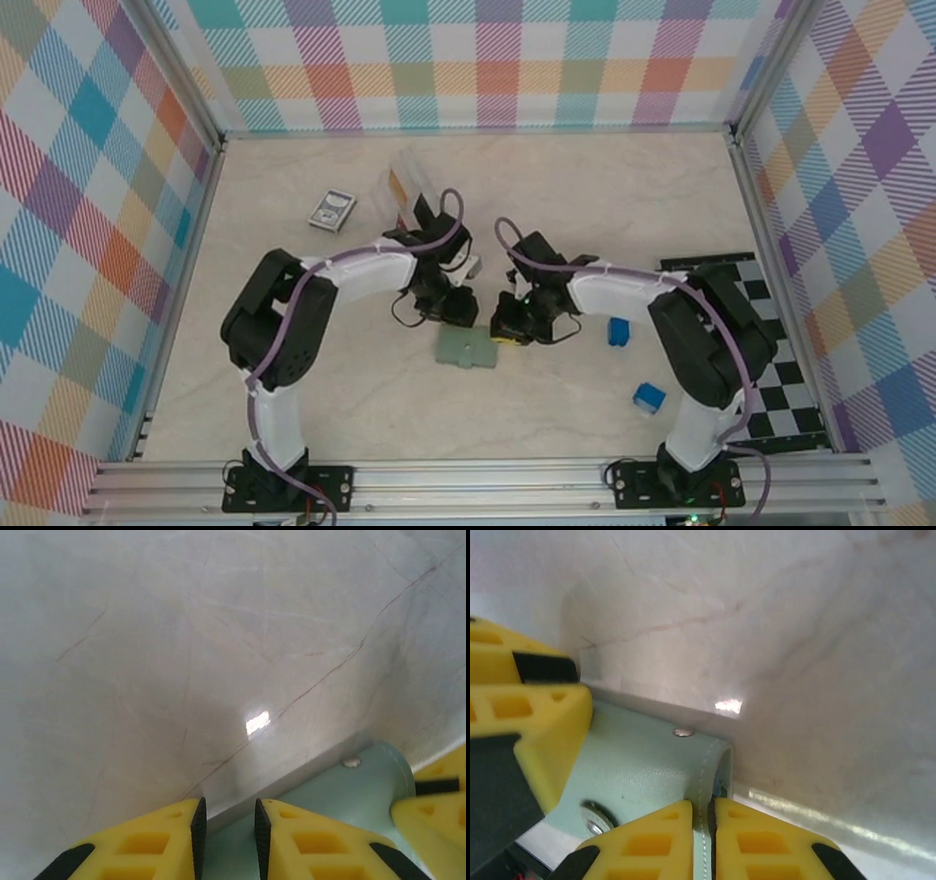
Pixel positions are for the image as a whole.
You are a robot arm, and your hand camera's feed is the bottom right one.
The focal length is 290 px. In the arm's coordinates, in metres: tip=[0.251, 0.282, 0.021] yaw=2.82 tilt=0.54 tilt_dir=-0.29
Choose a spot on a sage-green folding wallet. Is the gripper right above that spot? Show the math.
Sage-green folding wallet: pixel (645, 756)
Spot straight below the gripper: (704, 814)
Gap right in the picture ≈ -0.022 m
Gap up in the picture ≈ 0.016 m
Picture right, in the arm's axes = (cos(yaw), sin(yaw)) = (cos(2.82), sin(2.82)) = (-0.949, 0.316)
Picture up, in the arm's axes = (-sin(yaw), cos(yaw)) = (-0.316, -0.949)
Move = gap right × picture right + gap up × picture up = -0.022 × (-0.949, 0.316) + 0.016 × (-0.316, -0.949) = (0.016, -0.022) m
New position = tip + move = (0.251, 0.282) + (0.016, -0.022) = (0.267, 0.260) m
Distance to move = √(0.016² + (-0.022)²) = 0.027 m
Lined up (within 0.02 m)? 0.027 ≥ 0.02, so no
